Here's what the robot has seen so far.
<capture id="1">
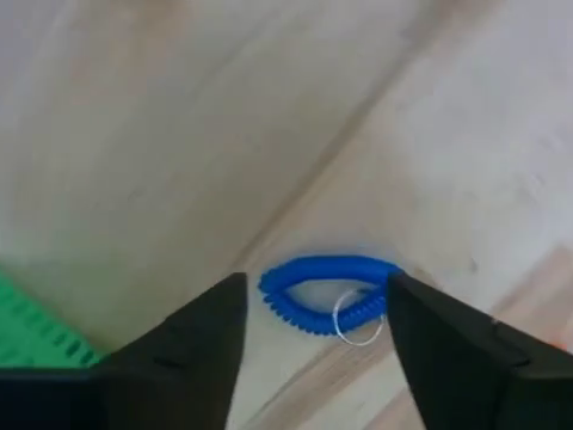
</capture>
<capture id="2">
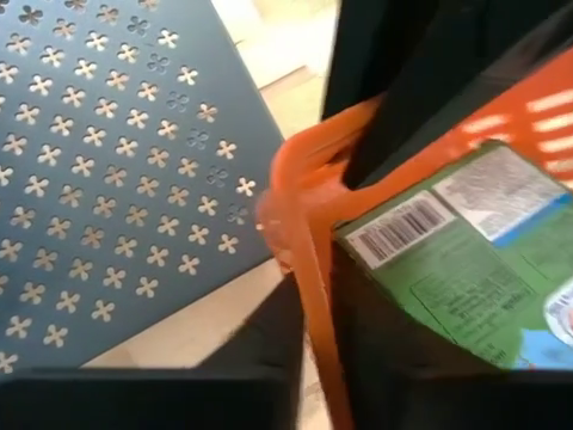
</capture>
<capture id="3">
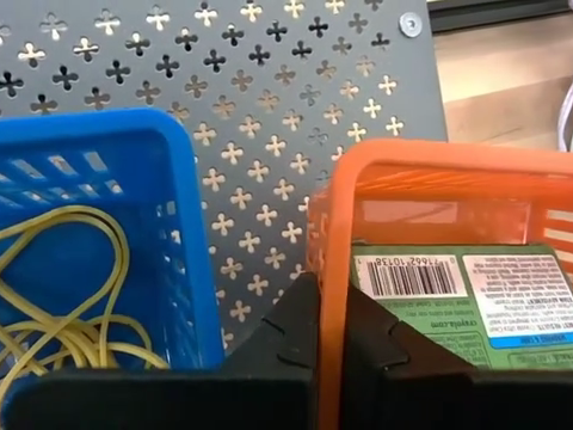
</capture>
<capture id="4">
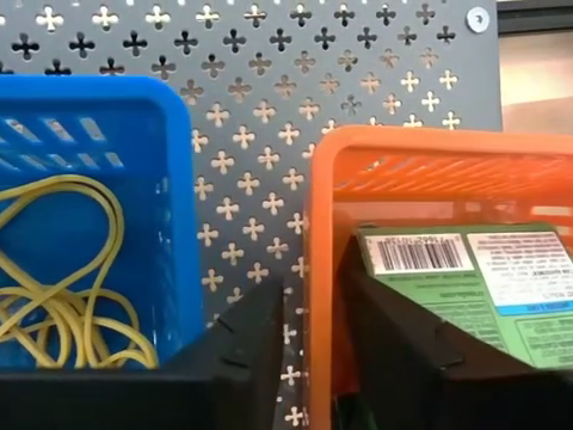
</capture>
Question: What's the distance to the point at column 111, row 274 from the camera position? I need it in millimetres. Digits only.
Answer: 131

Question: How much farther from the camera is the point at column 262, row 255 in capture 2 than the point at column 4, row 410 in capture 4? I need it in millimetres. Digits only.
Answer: 113

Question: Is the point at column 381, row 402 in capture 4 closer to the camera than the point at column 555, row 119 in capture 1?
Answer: Yes

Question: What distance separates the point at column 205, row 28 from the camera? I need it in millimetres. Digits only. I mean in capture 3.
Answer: 135

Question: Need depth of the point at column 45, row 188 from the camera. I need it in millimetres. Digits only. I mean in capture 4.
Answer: 122

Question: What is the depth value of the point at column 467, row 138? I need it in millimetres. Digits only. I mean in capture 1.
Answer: 155

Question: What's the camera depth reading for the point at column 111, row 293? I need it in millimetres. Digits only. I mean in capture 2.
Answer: 132

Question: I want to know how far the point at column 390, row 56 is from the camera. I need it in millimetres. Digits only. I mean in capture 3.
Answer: 149

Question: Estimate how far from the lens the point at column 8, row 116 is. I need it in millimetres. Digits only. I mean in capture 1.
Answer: 155

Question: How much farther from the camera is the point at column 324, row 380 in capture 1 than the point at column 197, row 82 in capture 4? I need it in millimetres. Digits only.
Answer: 45

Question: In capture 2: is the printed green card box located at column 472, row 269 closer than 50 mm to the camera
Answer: No

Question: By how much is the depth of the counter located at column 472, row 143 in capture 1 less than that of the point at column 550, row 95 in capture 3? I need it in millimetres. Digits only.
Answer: 184

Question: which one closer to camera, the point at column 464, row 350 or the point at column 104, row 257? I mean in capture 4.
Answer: point at column 464, row 350

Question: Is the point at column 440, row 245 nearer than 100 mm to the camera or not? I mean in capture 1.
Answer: No

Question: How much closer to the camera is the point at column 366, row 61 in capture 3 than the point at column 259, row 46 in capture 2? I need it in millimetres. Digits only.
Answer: 158

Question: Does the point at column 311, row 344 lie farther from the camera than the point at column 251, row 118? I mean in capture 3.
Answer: No

